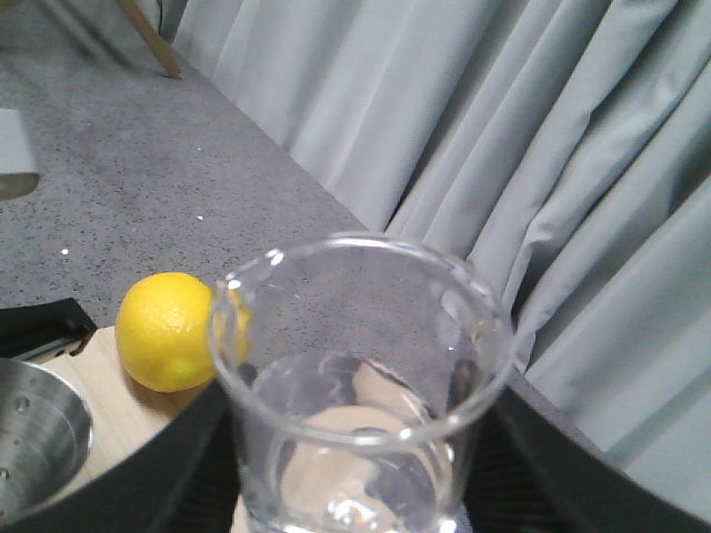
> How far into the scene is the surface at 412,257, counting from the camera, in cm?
10.2 cm.
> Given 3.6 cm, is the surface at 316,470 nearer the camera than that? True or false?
False.
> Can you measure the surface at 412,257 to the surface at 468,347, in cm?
1.9 cm.
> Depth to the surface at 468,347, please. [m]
0.097 m.
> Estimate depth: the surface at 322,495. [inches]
3.4 in.
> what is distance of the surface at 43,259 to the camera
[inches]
16.1 in.
